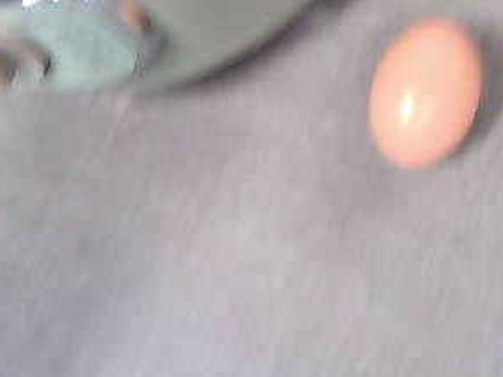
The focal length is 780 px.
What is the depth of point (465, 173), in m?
0.328
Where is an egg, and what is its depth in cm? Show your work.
Position in the image: (426, 90)
Edge pixels: (426, 23), (426, 165)
Size in pixels = 165 - 23 = 142 px
Actual size: about 5.8 cm
Depth = focal length * actual size / size in pixels = 780 * 5.8 / 142 = 31.9 cm
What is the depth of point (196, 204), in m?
0.371
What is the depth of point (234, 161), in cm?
37.0
